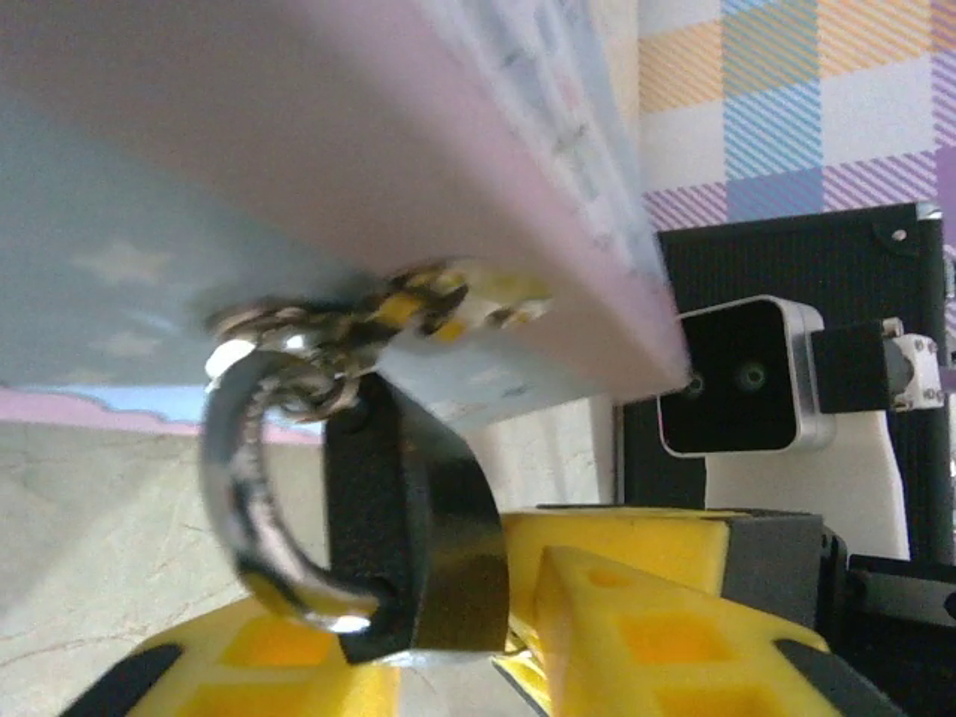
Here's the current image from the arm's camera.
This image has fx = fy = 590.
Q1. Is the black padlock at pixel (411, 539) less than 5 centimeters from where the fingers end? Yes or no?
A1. yes

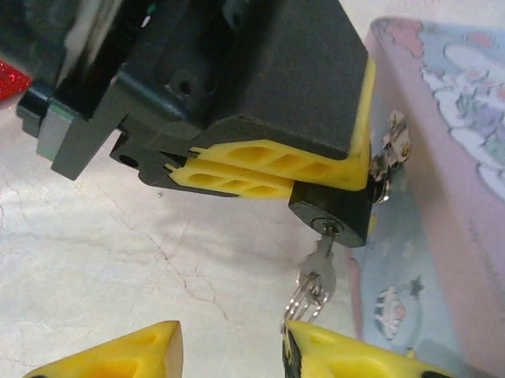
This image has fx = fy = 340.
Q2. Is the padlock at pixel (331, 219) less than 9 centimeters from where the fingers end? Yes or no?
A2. yes

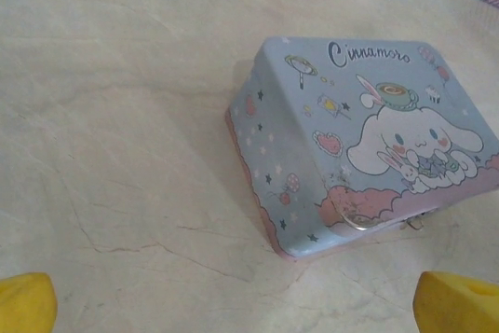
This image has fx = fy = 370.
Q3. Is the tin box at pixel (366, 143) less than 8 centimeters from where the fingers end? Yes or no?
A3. no

